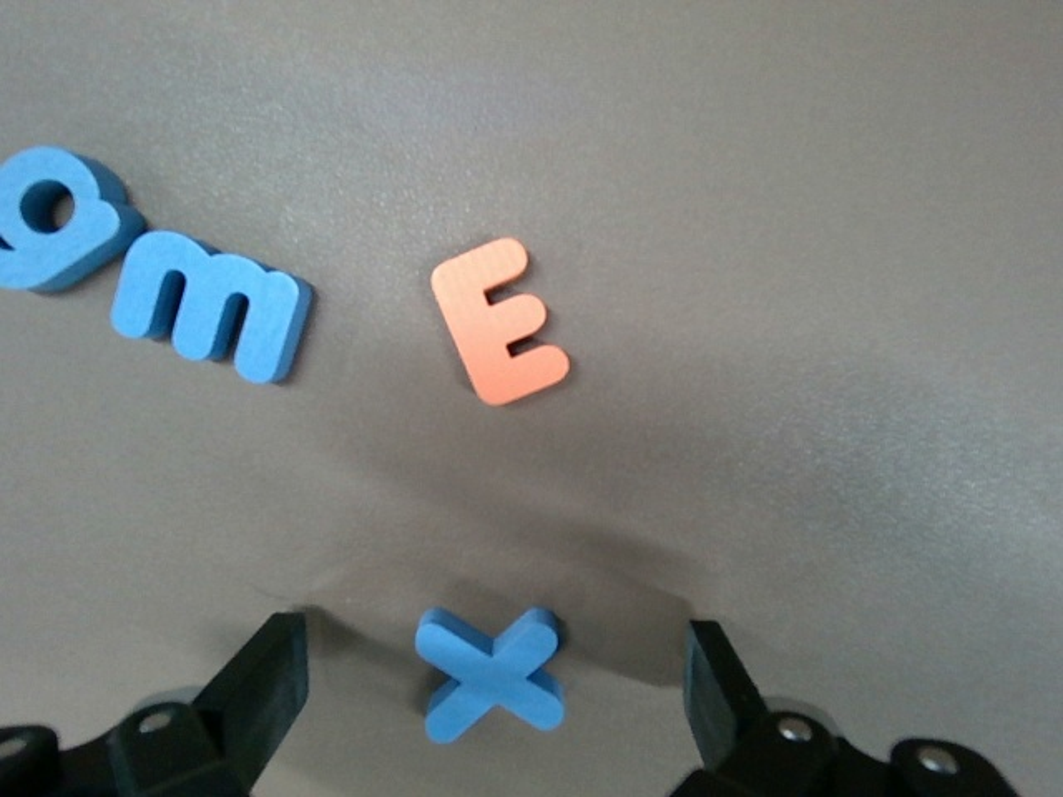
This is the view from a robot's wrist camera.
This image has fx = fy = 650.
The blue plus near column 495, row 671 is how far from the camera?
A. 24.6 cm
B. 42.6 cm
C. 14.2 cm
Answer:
C
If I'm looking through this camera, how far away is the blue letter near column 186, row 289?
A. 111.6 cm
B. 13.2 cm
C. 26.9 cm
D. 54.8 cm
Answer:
B
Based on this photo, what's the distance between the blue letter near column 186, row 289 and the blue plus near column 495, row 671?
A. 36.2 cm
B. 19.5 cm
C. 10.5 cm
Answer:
C
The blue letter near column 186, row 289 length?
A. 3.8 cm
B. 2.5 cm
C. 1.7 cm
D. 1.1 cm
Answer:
A
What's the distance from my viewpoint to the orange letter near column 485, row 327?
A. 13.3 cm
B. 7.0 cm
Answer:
A
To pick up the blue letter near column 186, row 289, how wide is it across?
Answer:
2.3 cm
